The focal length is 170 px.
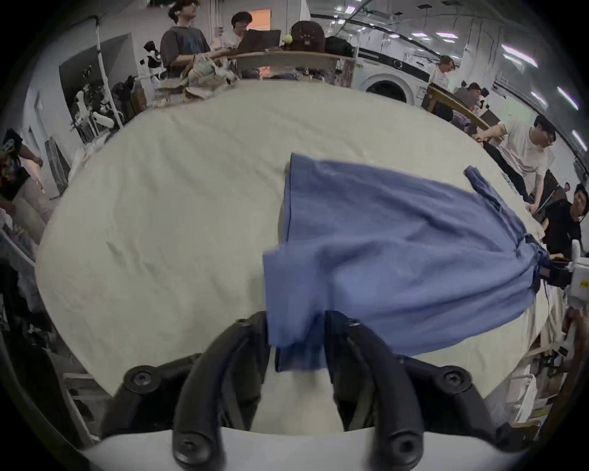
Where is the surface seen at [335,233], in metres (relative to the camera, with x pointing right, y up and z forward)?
(0.038, 0.002, 0.164)

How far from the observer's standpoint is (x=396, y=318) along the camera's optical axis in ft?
0.43

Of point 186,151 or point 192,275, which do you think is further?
point 186,151

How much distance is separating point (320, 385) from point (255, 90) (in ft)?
2.47

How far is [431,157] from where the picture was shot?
0.28 meters

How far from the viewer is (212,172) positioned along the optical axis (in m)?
0.21

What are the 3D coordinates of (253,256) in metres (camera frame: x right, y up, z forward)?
(-0.038, -0.018, 0.154)

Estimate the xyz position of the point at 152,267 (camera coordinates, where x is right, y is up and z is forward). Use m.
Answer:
(-0.147, -0.032, 0.140)

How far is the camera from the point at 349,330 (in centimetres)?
8.0

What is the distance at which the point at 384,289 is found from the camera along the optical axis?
0.443ft

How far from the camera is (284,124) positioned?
0.28 meters

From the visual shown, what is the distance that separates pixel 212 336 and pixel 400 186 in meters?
0.28

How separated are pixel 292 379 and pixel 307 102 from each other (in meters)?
0.55

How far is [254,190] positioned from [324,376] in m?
0.20

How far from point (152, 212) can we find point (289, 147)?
0.21 m

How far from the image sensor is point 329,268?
14.0 cm

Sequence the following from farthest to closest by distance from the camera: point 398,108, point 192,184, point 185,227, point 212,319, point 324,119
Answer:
point 398,108 > point 324,119 > point 192,184 > point 185,227 > point 212,319

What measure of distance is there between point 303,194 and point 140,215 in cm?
21.3

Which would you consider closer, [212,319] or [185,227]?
[212,319]

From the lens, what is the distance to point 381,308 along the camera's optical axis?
0.427 feet

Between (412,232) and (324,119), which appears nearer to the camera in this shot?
(412,232)

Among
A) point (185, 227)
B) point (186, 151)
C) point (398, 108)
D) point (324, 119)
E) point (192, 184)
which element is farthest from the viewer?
point (398, 108)

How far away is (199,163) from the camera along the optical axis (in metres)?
0.22
